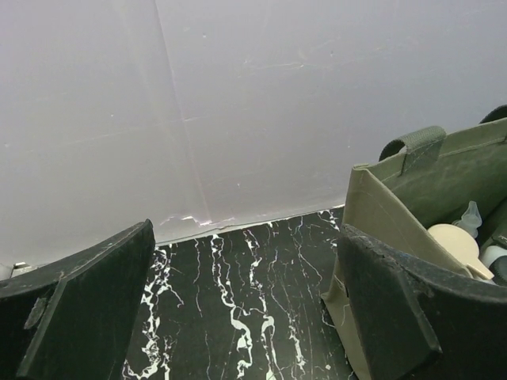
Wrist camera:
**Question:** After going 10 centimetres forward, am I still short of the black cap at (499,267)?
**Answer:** No

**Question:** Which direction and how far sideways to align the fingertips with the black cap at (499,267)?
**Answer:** Right 25.3 centimetres

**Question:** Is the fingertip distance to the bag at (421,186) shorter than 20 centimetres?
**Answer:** No

